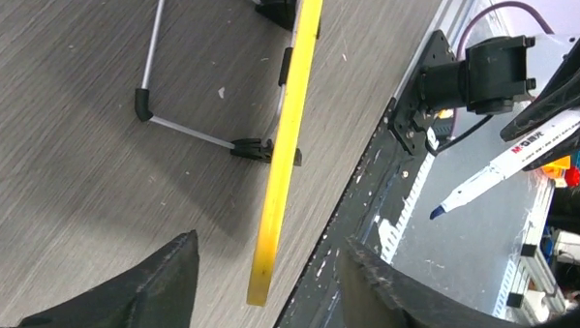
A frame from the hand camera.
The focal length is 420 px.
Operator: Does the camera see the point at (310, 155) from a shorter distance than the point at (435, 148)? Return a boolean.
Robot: True
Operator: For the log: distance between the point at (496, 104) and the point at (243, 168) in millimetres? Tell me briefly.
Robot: Approximately 323 mm.
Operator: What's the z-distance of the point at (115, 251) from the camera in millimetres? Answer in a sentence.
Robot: It's 316 mm away.
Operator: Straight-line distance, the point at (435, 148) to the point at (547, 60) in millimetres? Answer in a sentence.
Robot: I'd say 194 mm.
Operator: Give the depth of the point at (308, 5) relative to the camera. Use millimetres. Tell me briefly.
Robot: Maybe 132 mm.
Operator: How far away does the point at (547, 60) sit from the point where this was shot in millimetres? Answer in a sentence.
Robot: That's 483 mm.
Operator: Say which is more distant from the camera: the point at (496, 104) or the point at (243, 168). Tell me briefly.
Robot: The point at (496, 104), by depth.
